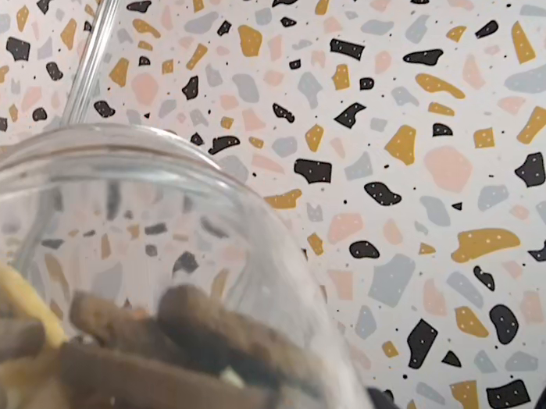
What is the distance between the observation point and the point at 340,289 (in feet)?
2.73

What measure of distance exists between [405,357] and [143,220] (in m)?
0.77

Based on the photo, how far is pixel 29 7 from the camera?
2.529 feet

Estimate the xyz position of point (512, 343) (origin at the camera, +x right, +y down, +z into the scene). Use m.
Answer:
(0.268, 0.148, 0.778)

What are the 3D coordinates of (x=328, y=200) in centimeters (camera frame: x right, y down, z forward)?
(7.0, -0.8, 85.0)

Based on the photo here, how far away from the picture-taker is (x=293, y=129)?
872mm

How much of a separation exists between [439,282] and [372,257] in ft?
0.27

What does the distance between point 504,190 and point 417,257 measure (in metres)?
0.13

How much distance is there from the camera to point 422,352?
0.80 m

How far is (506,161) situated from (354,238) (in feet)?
0.70

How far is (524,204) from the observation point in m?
0.80

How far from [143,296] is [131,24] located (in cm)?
96.5

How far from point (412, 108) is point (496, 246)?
19.8 centimetres

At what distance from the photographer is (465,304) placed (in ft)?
2.61

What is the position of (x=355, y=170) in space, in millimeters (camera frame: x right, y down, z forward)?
(108, -51, 848)

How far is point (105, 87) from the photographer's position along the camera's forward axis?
3.083 ft

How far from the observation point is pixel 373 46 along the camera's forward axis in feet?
2.82

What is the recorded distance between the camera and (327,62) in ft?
2.86
